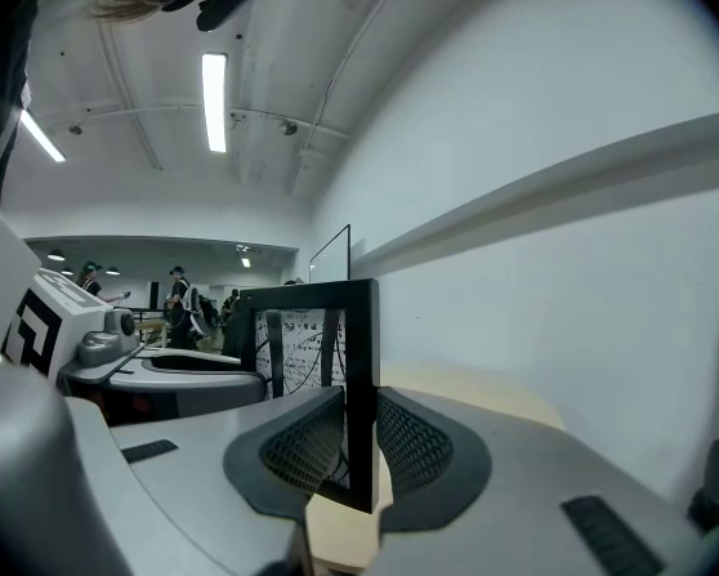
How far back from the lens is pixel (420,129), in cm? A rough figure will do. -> 95 cm.
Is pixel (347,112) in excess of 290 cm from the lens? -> No.
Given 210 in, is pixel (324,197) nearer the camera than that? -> Yes.
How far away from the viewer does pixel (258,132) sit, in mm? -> 1866 mm.
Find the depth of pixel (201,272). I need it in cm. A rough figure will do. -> 398 cm.
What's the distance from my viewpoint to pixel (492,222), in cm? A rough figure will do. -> 75 cm.
